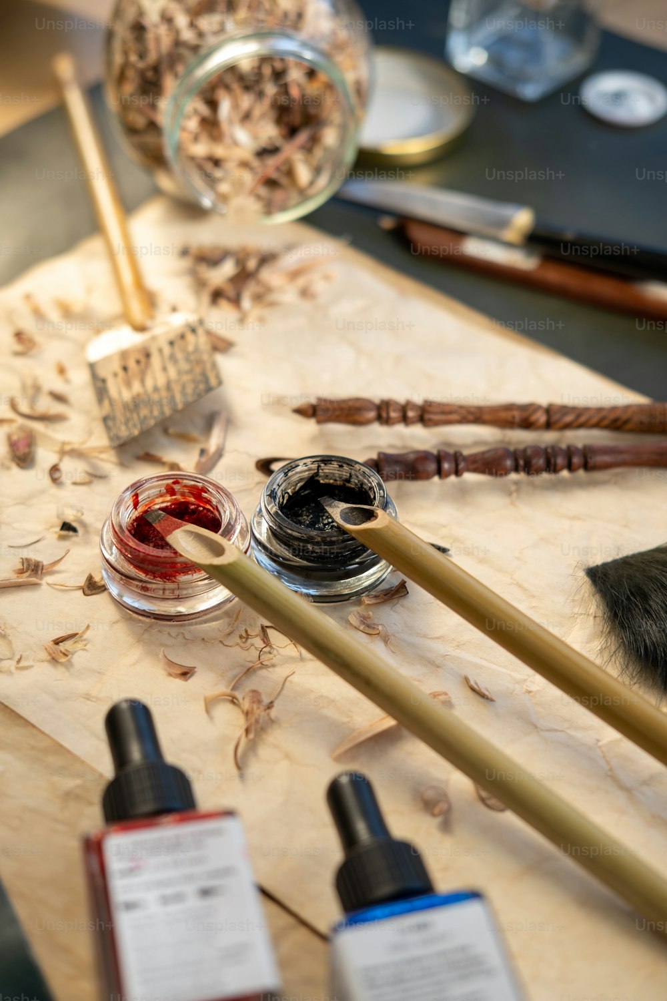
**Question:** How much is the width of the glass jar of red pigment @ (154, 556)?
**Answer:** I'd estimate 38 mm.

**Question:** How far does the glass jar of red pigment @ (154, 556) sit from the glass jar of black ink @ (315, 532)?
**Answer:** 41 mm or so.

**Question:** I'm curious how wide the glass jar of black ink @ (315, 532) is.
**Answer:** I'd say 38 mm.

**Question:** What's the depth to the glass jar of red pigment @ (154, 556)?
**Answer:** It's 363 mm away.

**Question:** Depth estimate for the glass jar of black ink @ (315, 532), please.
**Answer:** The depth is 366 mm.

